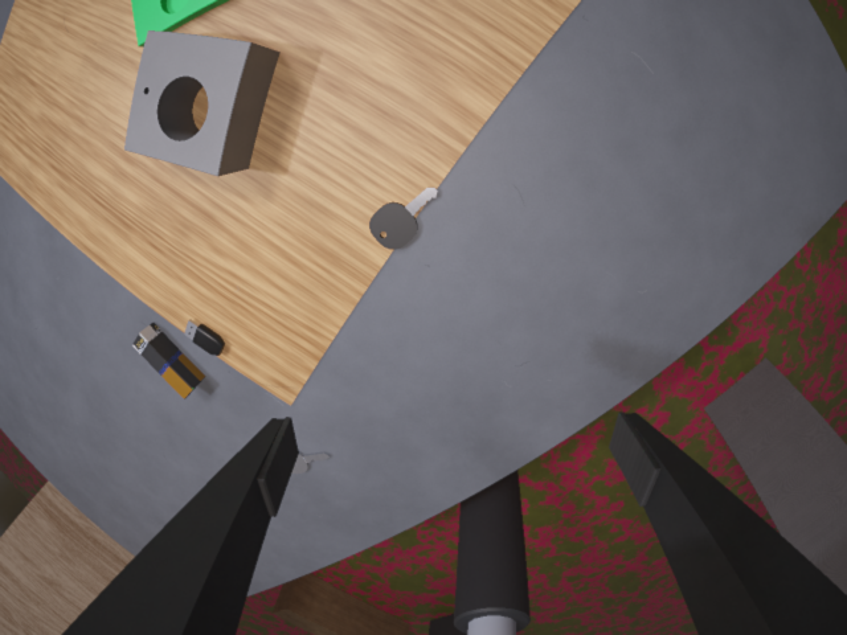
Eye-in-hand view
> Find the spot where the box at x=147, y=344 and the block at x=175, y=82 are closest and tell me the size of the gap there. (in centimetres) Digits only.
14
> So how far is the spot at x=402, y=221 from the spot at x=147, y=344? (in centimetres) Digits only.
21
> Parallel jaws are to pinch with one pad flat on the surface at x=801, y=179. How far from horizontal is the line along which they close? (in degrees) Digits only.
90
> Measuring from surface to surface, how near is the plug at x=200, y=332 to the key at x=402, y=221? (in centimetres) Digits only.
14
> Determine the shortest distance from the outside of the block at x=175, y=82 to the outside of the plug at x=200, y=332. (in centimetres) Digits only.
12
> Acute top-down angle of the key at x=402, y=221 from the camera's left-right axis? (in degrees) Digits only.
41
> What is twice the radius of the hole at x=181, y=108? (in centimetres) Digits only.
4
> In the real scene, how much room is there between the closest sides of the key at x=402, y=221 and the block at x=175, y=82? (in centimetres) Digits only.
8
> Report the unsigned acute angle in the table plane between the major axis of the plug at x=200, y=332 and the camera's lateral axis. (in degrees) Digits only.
33
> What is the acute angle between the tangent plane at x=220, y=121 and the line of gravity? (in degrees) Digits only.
90
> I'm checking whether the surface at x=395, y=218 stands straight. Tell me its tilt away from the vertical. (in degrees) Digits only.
90
